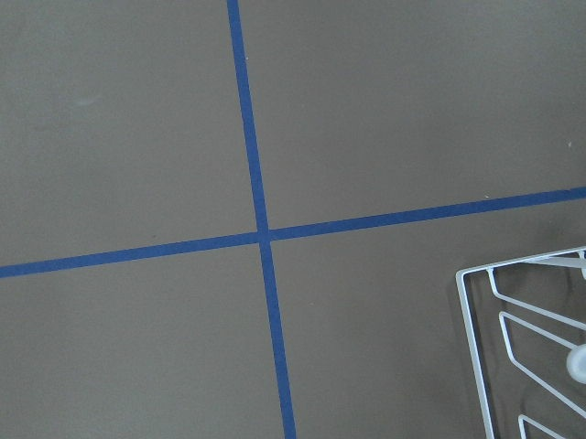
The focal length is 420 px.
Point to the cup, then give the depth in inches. no cup in view
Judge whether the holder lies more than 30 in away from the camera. no
